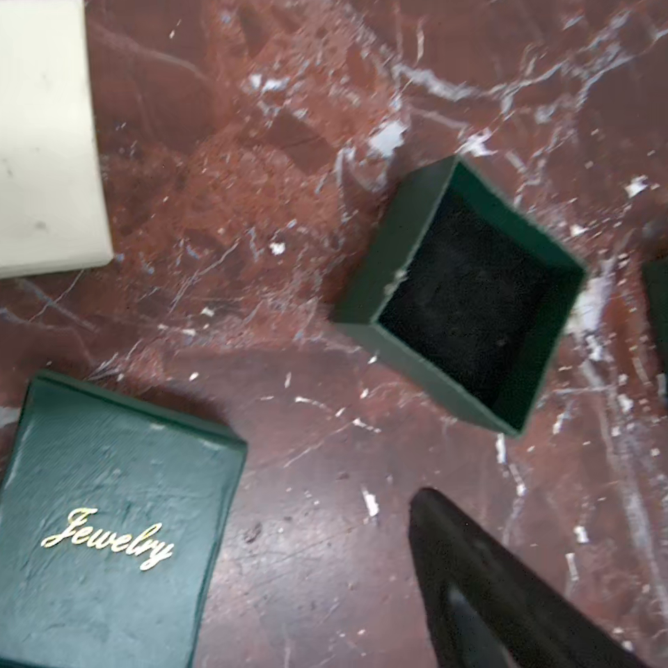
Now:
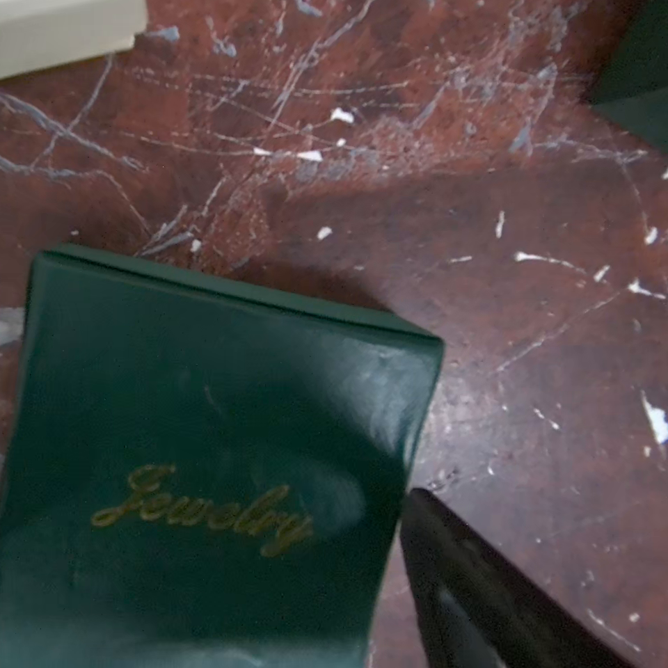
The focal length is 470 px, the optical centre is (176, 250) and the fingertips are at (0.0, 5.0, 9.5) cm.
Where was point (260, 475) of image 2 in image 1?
[145, 517]
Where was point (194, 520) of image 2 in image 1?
[104, 544]
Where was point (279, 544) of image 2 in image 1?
[152, 562]
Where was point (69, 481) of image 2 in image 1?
[31, 517]
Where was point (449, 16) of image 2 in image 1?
[264, 267]
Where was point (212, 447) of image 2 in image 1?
[119, 499]
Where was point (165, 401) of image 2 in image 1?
[95, 469]
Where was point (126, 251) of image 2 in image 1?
[79, 377]
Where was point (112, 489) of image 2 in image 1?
[57, 523]
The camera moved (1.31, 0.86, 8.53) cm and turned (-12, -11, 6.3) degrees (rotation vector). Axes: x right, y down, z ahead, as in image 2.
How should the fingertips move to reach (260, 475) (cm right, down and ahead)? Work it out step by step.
Same point in image 1: (145, 517)
Lens distortion: small, but non-square pixels can throw off triangulation
Depth by eye ~ 9.2 cm
Right of the camera ~ 1.6 cm
Down from the camera ~ 4.1 cm
From the fingertips = (right, down, depth) - fingertips = (1.6, 4.1, 9.2) - (0.0, 5.0, 9.5) = (1.6, -0.9, -0.3) cm
If I closed now, would that point be between the fingertips? yes
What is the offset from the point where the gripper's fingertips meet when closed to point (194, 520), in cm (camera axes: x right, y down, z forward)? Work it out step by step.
Same point in image 1: (104, 544)
Lens distortion: small, but non-square pixels can throw off triangulation
Depth by eye ~ 9.2 cm
Right of the camera ~ 0.4 cm
Down from the camera ~ 5.0 cm
From the fingertips = (right, down, depth) - fingertips = (0.4, 5.0, 9.2) - (0.0, 5.0, 9.5) = (0.4, 0.0, -0.3) cm
If I closed now, would that point be between the fingertips? yes
